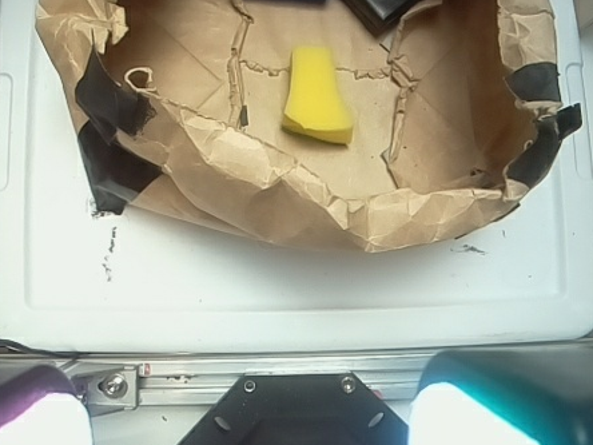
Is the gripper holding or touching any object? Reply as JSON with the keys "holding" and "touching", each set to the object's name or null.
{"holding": null, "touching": null}

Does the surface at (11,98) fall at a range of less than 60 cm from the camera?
yep

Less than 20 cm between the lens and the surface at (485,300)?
nope

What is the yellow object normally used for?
It is normally used for wiping and cleaning surfaces.

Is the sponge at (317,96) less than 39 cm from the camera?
yep

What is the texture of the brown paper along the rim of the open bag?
Crumpled and creased

